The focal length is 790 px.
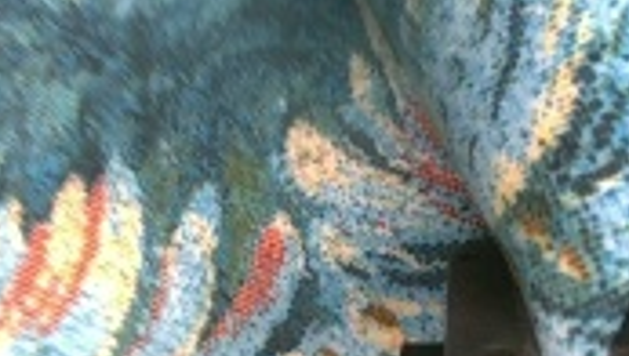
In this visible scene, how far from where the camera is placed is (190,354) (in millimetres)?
134

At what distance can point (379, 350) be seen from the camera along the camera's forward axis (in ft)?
0.399

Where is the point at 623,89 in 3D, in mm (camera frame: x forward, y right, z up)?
(72, 29, 9)

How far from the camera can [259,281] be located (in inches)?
5.26

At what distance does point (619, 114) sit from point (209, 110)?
8.6cm

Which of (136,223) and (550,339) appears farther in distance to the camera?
(136,223)

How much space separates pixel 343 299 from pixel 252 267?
1.8 cm

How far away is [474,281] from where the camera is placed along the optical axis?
9.4 cm

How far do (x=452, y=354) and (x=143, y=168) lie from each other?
0.081 m

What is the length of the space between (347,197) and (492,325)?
0.048 meters

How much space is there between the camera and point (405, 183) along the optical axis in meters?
0.122

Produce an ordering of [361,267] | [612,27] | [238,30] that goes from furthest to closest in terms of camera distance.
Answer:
[238,30], [361,267], [612,27]

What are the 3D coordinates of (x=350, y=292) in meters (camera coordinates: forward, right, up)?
(0.126, 0.006, -0.018)

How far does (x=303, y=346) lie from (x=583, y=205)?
0.214ft

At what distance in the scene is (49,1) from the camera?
0.505 feet

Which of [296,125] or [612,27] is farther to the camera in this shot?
[296,125]

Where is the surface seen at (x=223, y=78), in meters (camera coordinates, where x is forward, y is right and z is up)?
(0.145, -0.015, 0.017)

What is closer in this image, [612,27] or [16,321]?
[612,27]

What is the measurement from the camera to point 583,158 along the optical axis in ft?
0.243

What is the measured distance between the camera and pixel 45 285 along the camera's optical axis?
13.8 centimetres

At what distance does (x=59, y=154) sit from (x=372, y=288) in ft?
0.196

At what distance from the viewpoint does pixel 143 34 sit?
0.496ft

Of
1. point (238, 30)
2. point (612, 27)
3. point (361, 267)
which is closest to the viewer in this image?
point (612, 27)
